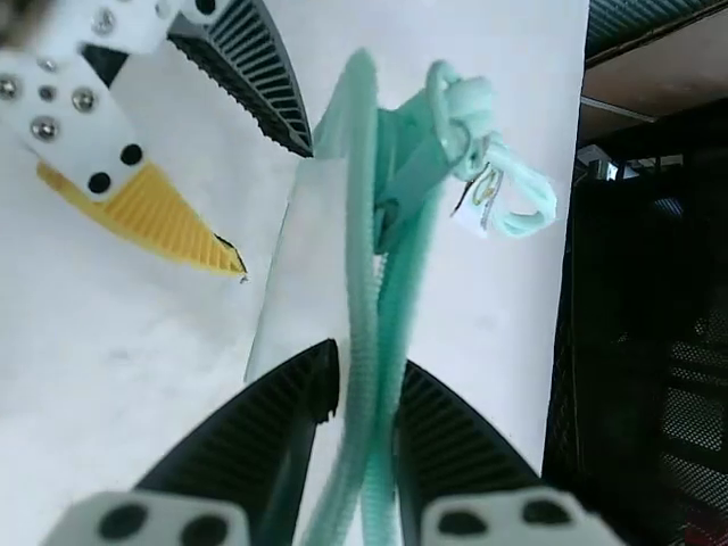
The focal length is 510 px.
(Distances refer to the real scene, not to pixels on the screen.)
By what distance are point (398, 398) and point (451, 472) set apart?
31 mm

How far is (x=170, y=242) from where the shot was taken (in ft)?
0.513

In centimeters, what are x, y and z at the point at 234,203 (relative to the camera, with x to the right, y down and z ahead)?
(-8.8, -4.4, 32.2)

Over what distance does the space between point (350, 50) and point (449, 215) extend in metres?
0.148

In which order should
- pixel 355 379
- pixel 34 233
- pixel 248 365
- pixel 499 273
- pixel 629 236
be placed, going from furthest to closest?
1. pixel 629 236
2. pixel 499 273
3. pixel 248 365
4. pixel 34 233
5. pixel 355 379

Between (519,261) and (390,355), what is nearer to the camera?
(390,355)

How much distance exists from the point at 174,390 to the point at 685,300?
50.3 cm

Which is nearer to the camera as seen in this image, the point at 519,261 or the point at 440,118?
the point at 440,118

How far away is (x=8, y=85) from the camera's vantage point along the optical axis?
0.109 m

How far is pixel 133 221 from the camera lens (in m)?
0.144

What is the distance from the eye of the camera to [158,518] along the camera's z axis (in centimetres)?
7.1

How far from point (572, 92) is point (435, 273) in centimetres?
23.9

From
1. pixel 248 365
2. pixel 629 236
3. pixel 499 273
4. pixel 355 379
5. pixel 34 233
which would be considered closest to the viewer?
pixel 355 379

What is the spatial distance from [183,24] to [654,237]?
1.910ft

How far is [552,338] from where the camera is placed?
0.506 meters

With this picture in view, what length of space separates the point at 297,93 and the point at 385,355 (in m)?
0.100

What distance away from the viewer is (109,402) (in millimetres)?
287

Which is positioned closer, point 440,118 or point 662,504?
point 440,118

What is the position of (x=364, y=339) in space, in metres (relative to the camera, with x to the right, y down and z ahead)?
(-0.003, 0.016, 0.122)

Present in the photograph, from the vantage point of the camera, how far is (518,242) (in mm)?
473

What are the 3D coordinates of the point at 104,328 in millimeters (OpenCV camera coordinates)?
(-149, 30, 283)

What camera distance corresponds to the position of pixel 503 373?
472mm

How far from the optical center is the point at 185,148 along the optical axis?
0.994 feet
